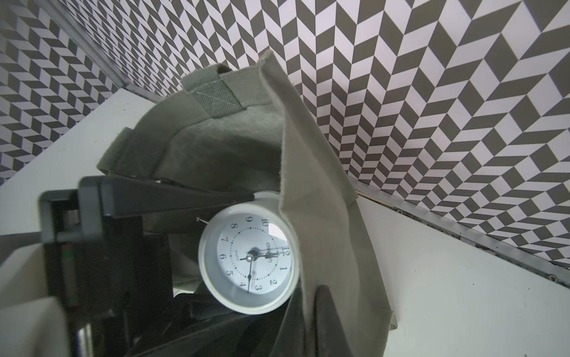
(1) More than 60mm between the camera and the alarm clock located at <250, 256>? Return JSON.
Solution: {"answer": true}
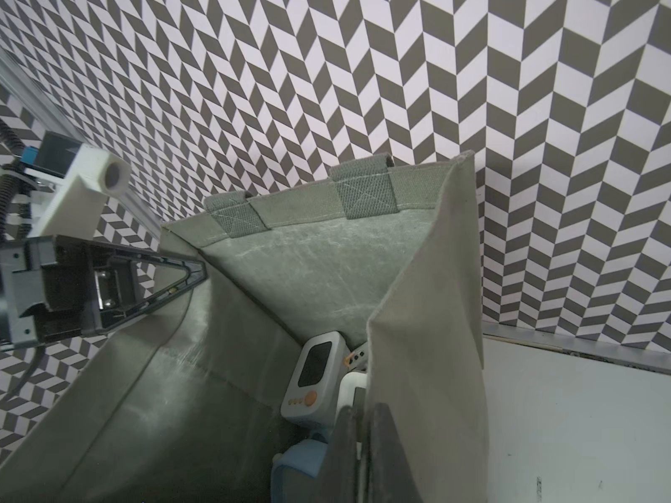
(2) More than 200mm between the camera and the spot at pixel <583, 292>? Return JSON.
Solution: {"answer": true}
